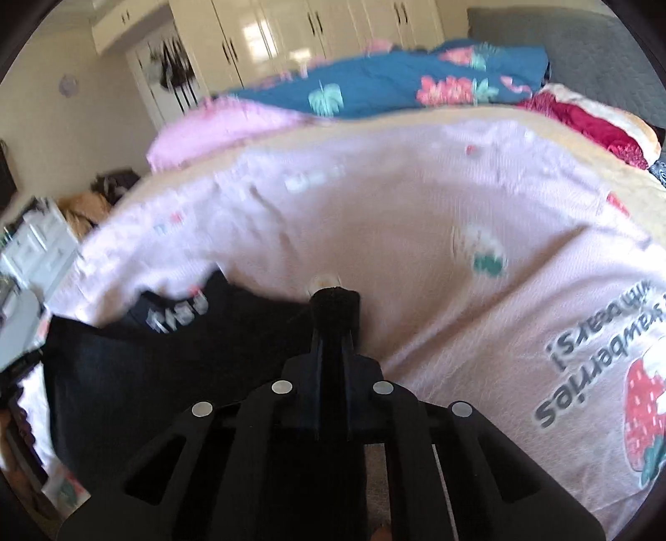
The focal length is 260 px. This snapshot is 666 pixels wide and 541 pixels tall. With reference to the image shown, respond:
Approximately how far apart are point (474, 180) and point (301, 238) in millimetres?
233

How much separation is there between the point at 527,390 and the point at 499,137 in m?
0.452

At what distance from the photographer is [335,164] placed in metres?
0.373

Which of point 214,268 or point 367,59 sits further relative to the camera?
point 367,59

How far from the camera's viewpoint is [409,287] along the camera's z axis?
197mm

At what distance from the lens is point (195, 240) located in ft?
1.110

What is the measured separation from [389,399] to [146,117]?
3674 millimetres

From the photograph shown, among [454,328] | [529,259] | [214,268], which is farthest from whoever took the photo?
[214,268]

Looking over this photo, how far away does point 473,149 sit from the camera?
343 mm

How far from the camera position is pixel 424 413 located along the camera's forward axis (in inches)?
2.50

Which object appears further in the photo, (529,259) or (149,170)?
(149,170)

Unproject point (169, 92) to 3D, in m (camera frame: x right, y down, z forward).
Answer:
(-1.971, -2.168, 2.054)

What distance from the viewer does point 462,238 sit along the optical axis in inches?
8.58

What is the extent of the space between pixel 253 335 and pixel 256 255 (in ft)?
0.379

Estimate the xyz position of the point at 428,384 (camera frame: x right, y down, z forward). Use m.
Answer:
(0.060, 0.071, 0.141)

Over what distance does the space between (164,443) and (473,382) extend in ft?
0.531

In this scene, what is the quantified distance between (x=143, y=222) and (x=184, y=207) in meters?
0.124

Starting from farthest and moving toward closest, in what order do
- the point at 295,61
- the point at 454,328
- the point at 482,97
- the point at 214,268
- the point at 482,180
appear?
the point at 295,61 → the point at 482,97 → the point at 482,180 → the point at 214,268 → the point at 454,328

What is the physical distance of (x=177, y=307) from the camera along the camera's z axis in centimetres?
23.8

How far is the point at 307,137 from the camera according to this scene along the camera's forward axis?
0.622 meters

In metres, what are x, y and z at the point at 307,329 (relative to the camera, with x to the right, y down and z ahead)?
(-0.019, 0.042, 0.181)

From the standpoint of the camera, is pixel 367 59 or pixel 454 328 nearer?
pixel 454 328

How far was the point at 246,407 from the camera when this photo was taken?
0.066 meters
